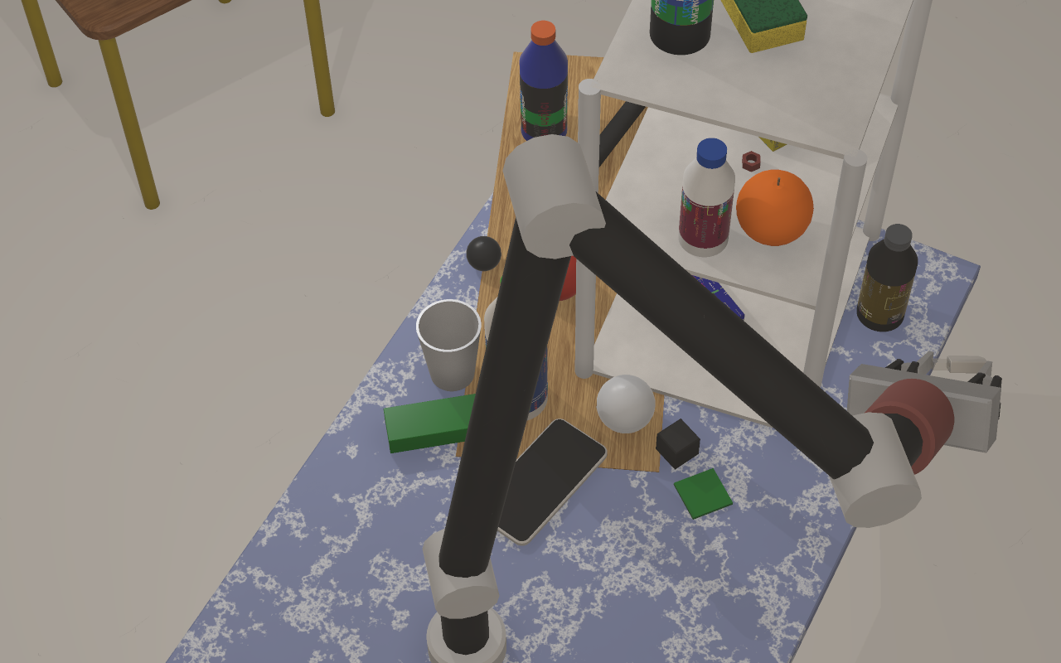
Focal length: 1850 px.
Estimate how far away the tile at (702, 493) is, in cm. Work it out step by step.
True span ≈ 4.8 cm
Edges: (683, 501), (723, 486)
Apparent span = sqrt((723 - 683)^2 + (501 - 486)^2) = 43 px
Depth = focal length * true span / apparent span = 1850 * 4.8 / 43 = 206.5 cm
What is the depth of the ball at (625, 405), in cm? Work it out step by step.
True span ≈ 6.5 cm
Edges: (625, 375), (625, 433)
Apparent span = 433 - 375 = 58 px
Depth = focal length * true span / apparent span = 1850 * 6.5 / 58 = 207.3 cm
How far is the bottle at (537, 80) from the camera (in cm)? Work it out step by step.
True span ≈ 5.8 cm
Edges: (520, 80), (567, 80)
Apparent span = 567 - 520 = 47 px
Depth = focal length * true span / apparent span = 1850 * 5.8 / 47 = 228.3 cm
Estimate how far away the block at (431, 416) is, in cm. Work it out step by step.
True span ≈ 5.1 cm
Edges: (429, 401), (436, 445)
Apparent span = sqrt((436 - 429)^2 + (445 - 401)^2) = 45 px
Depth = focal length * true span / apparent span = 1850 * 5.1 / 45 = 209.7 cm
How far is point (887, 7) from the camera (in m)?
1.837
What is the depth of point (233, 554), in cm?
295.4
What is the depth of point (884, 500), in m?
1.454
